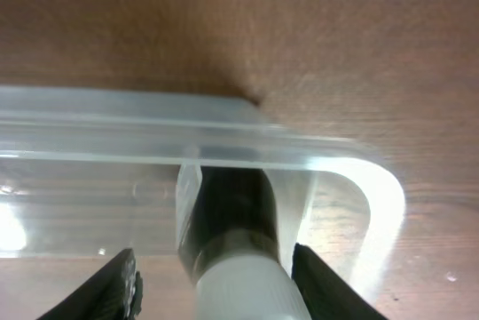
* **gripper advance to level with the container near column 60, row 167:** 8.1 centimetres
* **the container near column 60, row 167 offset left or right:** left: 8.5 centimetres
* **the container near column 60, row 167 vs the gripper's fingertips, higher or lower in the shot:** higher
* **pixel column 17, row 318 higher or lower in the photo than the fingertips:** lower
